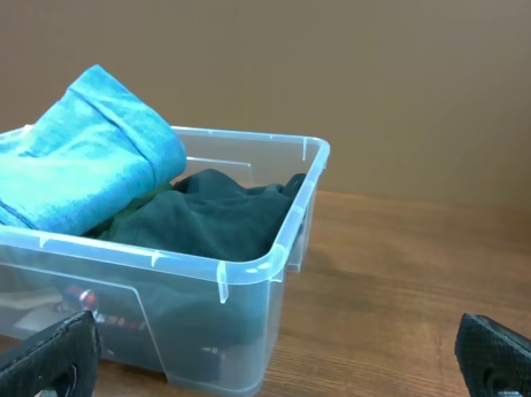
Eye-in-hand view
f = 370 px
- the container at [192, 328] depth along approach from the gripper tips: 11.7 centimeters
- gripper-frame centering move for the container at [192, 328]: 6.4 centimeters left and 11.4 centimeters down
